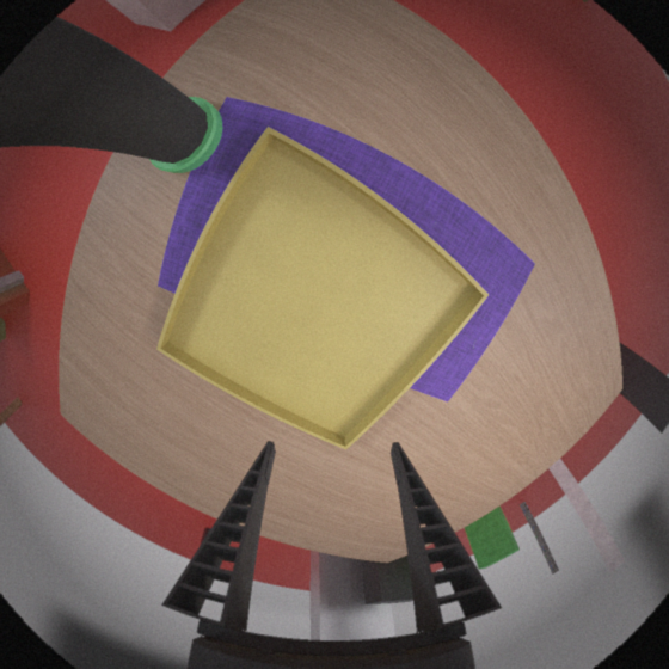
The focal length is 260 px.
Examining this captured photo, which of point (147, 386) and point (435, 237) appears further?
point (147, 386)

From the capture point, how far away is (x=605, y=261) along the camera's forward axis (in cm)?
89.6

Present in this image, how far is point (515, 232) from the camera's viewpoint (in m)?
0.257

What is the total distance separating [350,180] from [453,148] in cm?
13.1

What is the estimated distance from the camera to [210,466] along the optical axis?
1.345 feet

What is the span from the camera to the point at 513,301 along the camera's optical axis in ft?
0.971

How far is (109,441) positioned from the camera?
0.394 m

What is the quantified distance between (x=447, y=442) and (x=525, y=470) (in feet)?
1.135

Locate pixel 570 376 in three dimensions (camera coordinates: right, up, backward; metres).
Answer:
(0.463, -0.083, -0.364)

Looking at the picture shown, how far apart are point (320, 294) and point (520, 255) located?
0.261 m

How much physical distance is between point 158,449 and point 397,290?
50.5 cm

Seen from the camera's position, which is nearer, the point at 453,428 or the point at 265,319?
the point at 265,319

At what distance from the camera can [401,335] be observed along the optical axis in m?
0.307

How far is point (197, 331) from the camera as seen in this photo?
294mm

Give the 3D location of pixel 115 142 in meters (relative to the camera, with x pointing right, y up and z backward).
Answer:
(-0.150, 0.131, -0.100)

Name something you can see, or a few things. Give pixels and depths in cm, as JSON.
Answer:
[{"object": "tray", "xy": [314, 295], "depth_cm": 28.3}]

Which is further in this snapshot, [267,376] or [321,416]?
[321,416]

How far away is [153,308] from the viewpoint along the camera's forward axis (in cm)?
28.2
